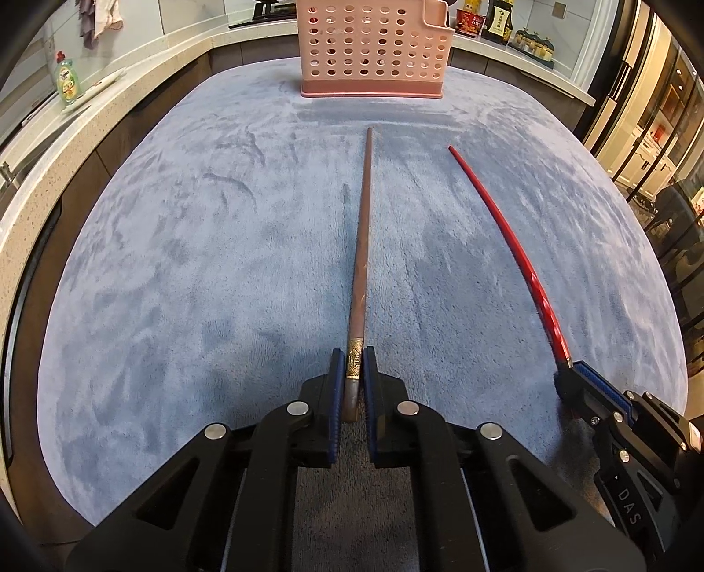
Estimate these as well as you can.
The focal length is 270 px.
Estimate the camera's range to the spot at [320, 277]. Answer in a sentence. That's 148 mm.
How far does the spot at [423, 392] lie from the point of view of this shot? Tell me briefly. 120 mm from the camera.
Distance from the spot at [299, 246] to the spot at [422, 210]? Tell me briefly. Just about 85 mm.
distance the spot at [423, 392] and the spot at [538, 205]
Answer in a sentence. The distance is about 187 mm.
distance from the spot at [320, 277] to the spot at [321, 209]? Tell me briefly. Around 52 mm.
